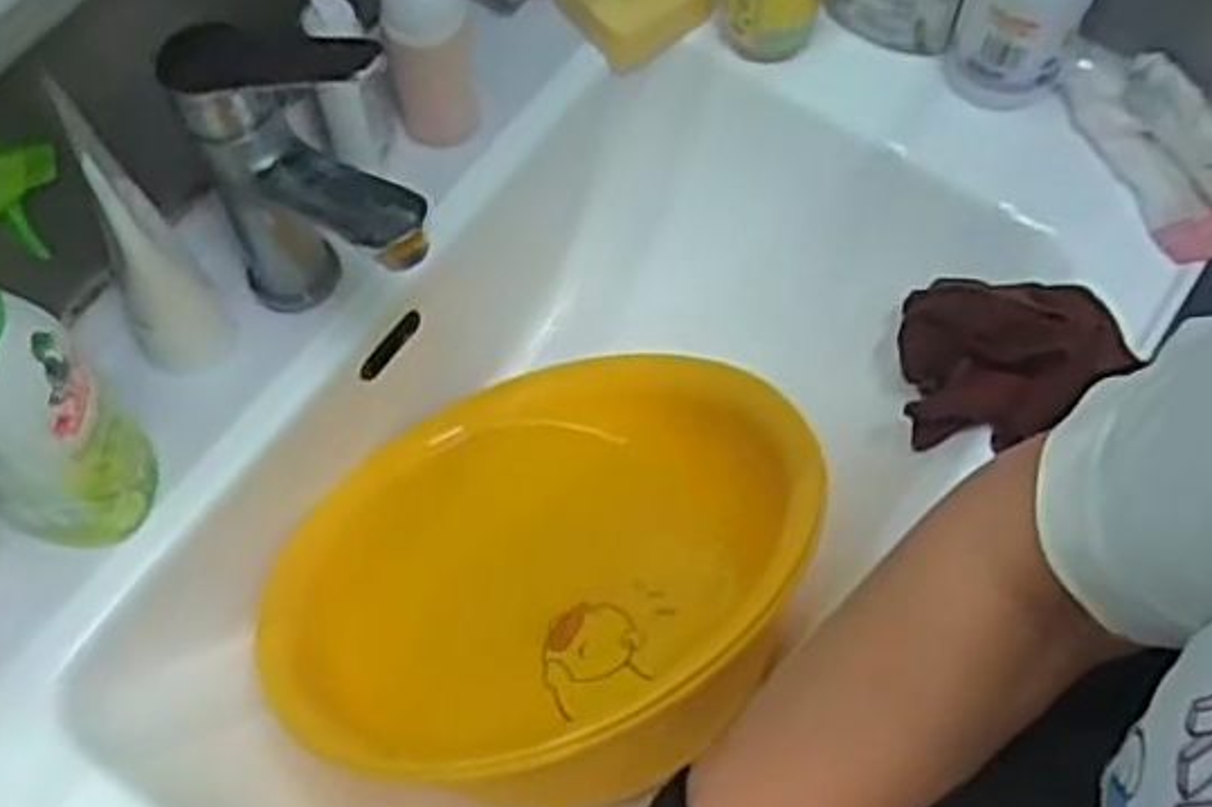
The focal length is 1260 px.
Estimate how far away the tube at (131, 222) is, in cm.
63.4
